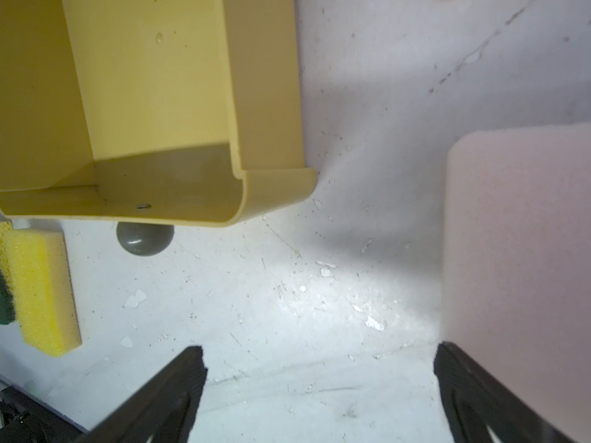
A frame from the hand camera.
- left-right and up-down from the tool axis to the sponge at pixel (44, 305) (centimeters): 26.9 to the left, 9.4 down
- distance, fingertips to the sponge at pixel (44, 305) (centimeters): 30.7
